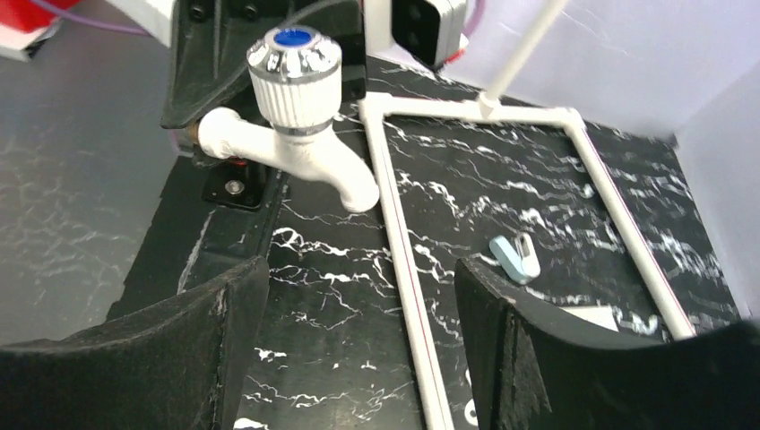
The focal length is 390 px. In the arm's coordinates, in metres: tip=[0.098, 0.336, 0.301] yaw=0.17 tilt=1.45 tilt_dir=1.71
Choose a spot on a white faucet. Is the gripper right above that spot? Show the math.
White faucet: pixel (297, 148)
Going straight down, the gripper lands at: (298, 390)
Offset right in the image ≈ -0.029 m
Offset up in the image ≈ 0.059 m
Image right, in the arm's axes = (cos(yaw), sin(yaw)) = (cos(0.17), sin(0.17)) = (0.986, 0.169)
Image up, in the arm's axes = (-sin(yaw), cos(yaw)) = (-0.169, 0.986)
Move = offset right × image right + offset up × image up = -0.029 × (0.986, 0.169) + 0.059 × (-0.169, 0.986) = (-0.039, 0.053) m
Goal = tip + move = (0.098, 0.336) + (-0.039, 0.053) = (0.059, 0.389) m
Distance to move = √((-0.039)² + 0.053²) = 0.066 m
Lined up (within 0.02 m)? 0.066 ≥ 0.02, so no
